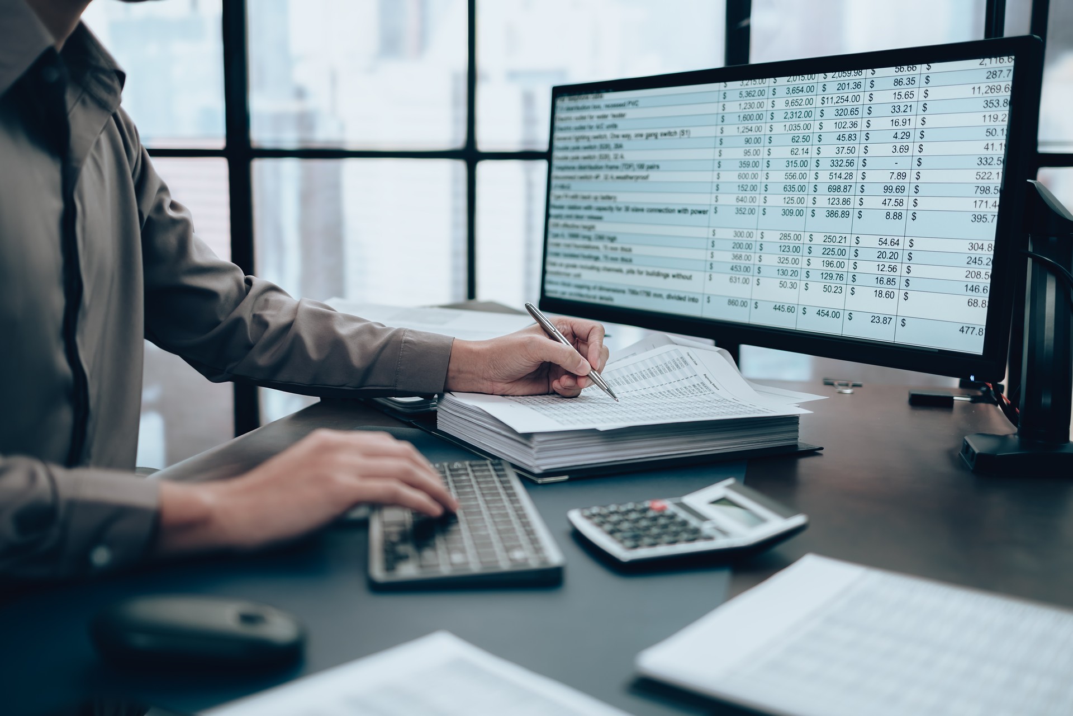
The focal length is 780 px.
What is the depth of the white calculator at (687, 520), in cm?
63.6
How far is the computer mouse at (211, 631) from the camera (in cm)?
44.7
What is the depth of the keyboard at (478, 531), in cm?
60.2
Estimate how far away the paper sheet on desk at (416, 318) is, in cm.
134.7
